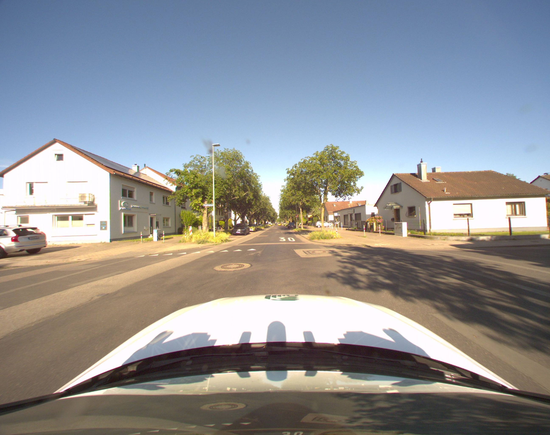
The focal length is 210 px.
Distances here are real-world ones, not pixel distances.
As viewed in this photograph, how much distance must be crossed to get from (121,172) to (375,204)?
2877 centimetres

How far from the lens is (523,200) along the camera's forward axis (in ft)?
57.1

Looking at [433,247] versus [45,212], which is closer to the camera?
[433,247]

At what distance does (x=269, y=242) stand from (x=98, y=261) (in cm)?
990

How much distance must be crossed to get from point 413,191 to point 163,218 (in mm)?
29337

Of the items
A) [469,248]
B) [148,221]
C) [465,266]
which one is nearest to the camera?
[465,266]

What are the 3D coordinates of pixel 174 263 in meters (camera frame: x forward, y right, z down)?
(8.37, -4.23, 1.87)

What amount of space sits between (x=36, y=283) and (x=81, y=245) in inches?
565

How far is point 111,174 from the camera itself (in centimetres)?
1839

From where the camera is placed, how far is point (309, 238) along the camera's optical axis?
1805 centimetres

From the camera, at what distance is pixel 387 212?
23744mm

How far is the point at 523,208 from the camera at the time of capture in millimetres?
17565

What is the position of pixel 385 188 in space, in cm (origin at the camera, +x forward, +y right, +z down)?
(2369, 1230, -317)

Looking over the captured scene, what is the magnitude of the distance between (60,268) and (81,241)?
12291 mm

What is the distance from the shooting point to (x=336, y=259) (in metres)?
7.95

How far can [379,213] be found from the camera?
84.8 ft

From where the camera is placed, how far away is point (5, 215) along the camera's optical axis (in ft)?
57.5

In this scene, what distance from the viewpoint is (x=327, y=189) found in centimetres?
1923

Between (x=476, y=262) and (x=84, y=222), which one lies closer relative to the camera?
(x=476, y=262)

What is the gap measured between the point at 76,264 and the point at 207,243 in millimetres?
7899

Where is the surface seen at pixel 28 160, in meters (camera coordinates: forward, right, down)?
(17.71, -21.51, -4.76)

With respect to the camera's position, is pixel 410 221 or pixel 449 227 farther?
pixel 410 221

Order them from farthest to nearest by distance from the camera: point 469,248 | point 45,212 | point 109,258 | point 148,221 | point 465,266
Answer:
1. point 148,221
2. point 45,212
3. point 109,258
4. point 469,248
5. point 465,266
